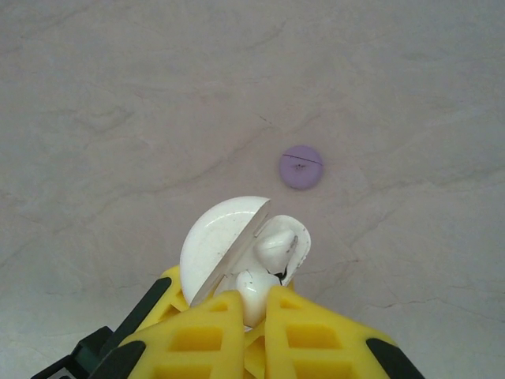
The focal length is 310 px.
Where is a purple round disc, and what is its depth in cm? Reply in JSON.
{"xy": [301, 167], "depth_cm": 34.6}
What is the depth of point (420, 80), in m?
0.355
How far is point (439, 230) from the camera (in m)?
0.320
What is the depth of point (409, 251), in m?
0.323
